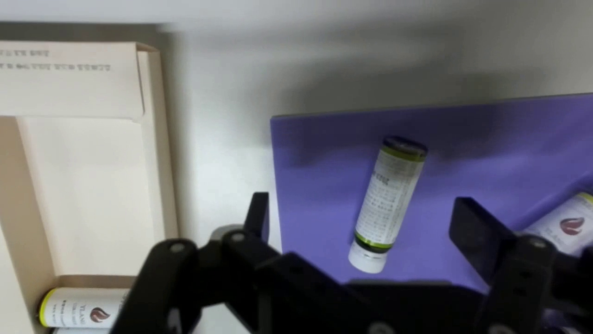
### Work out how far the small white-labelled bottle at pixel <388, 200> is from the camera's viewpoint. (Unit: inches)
about 7.5 in

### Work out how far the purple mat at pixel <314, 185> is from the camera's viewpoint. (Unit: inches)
about 8.1 in

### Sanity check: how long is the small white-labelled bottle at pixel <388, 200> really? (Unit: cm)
about 8.4 cm

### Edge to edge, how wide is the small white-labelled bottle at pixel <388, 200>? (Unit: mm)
about 24 mm

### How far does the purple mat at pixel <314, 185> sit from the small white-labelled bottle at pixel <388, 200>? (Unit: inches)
about 1.7 in

